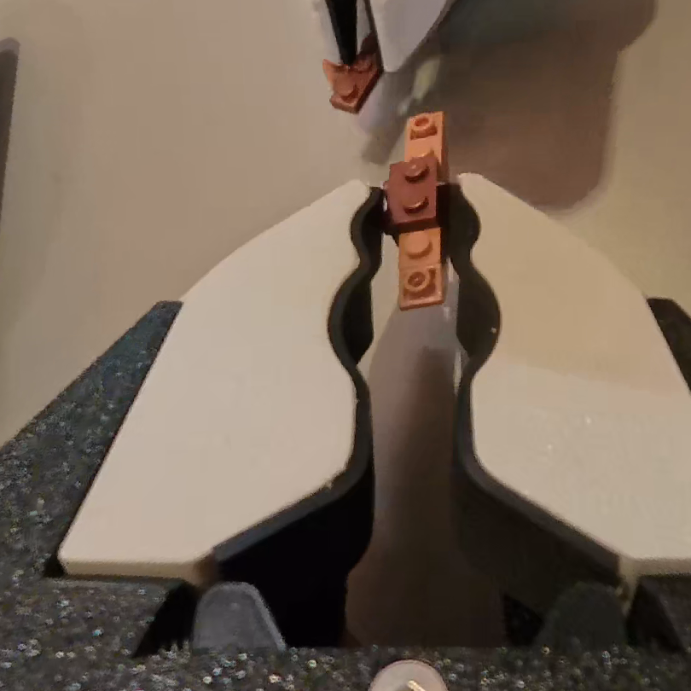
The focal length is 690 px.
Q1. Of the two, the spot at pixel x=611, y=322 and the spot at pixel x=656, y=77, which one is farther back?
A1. That's the spot at pixel x=656, y=77.

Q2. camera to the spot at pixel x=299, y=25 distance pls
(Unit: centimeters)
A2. Roughly 20.3 cm from the viewpoint.

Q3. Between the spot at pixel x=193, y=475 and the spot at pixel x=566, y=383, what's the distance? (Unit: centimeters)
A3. About 4.3 cm apart.

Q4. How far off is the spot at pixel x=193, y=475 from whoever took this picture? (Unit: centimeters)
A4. Roughly 7.6 cm.

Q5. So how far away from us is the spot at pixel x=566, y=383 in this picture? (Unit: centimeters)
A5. The spot at pixel x=566, y=383 sits about 8.1 cm away.

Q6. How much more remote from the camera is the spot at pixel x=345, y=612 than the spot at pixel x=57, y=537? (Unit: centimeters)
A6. My estimate is 8.2 cm.

